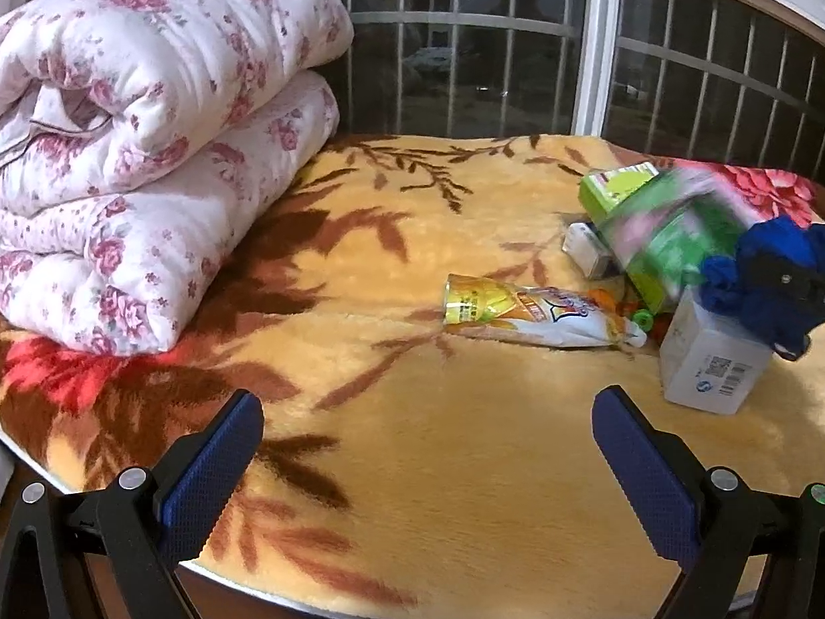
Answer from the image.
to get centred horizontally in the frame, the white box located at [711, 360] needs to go left.
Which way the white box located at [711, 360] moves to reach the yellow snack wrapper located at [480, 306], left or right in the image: left.
